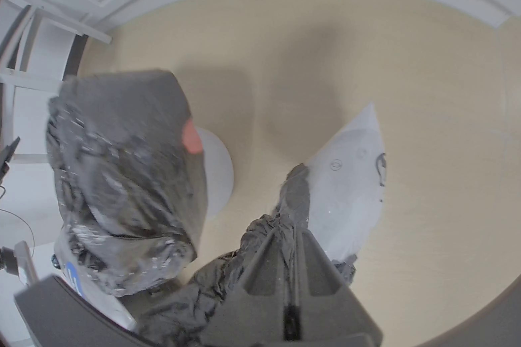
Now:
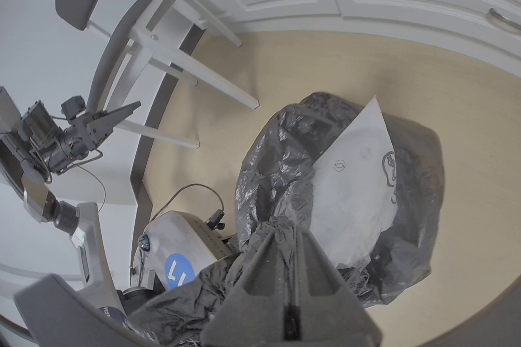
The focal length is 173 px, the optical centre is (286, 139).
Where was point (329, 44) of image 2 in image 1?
[173, 14]
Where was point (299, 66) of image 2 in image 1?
[149, 47]
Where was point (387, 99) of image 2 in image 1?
[219, 52]
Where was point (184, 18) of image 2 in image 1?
[64, 30]
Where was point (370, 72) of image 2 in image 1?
[205, 30]
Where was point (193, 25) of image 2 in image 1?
[75, 35]
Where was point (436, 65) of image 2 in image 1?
out of view
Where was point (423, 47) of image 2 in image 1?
out of view
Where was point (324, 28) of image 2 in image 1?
out of view
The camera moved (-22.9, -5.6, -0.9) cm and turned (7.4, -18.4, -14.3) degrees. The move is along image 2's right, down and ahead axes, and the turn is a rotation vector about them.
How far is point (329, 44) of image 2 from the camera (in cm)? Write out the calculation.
Same point in image 1: (173, 14)
Lens distortion: too large to triangulate
Estimated depth ~ 49.7 cm
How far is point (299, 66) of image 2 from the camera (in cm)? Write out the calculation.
Same point in image 1: (149, 47)
Lens distortion: too large to triangulate
Estimated depth ~ 53.2 cm
